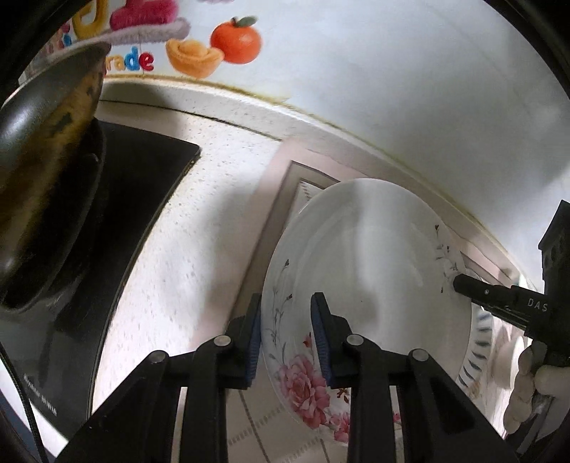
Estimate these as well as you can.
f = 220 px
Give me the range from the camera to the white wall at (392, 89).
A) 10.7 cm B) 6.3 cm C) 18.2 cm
C
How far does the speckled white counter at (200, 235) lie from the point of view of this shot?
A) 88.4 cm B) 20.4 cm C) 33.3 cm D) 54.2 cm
B
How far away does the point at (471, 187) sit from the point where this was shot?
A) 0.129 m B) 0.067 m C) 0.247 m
C
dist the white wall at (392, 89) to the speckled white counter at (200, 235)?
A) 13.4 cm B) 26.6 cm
B
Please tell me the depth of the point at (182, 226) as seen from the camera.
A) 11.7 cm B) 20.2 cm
B
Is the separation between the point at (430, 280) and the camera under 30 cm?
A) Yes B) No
A
